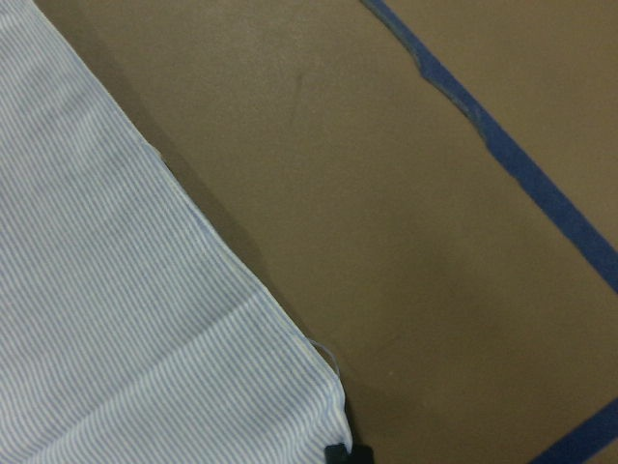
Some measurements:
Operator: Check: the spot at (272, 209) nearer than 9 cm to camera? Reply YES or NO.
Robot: NO.
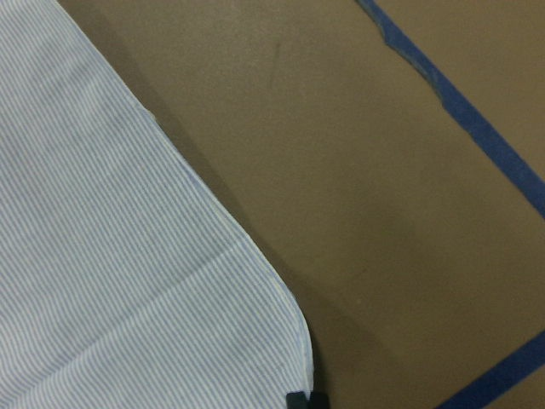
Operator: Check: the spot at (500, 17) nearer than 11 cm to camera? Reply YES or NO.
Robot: NO.
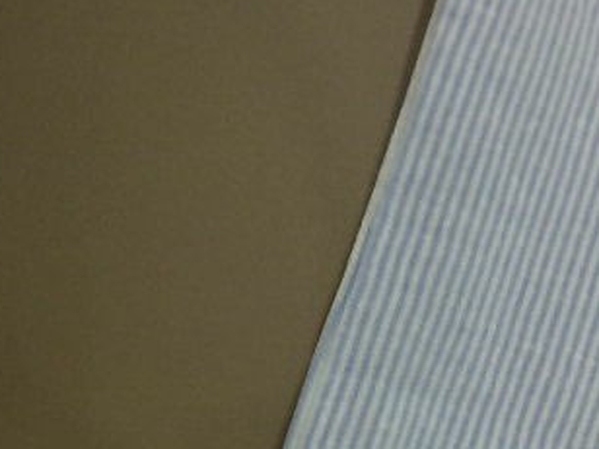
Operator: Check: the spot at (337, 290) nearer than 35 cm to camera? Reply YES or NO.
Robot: YES.
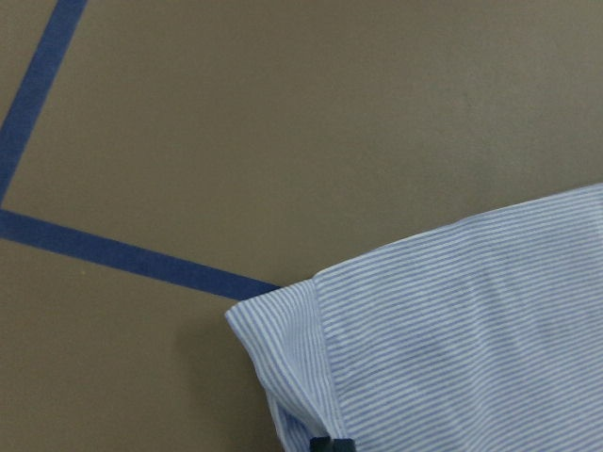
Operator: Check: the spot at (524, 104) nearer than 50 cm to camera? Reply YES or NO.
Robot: YES.
